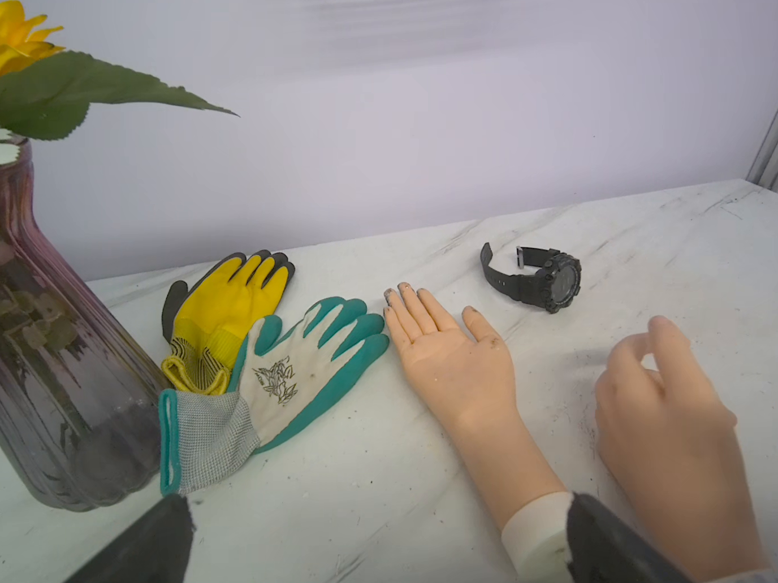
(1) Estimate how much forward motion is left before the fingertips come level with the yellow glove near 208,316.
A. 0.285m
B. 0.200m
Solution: A.
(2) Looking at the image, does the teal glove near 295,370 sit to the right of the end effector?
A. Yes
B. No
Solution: B.
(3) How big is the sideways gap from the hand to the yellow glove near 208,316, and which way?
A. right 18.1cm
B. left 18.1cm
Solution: B.
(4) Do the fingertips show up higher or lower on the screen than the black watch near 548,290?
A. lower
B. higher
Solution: A.
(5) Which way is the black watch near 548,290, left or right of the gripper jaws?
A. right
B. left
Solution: A.
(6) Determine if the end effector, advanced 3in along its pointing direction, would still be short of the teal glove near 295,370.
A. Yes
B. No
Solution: A.
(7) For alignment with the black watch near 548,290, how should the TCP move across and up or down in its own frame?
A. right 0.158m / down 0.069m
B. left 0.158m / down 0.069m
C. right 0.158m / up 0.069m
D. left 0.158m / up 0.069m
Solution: A.
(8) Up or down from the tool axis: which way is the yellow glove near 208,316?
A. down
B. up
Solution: A.
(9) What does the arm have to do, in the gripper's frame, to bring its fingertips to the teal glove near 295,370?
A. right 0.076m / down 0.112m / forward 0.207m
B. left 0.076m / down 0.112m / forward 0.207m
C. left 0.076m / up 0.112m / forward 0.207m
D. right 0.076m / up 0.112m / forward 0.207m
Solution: B.
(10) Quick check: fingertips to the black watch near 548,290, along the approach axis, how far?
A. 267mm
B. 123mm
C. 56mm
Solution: A.
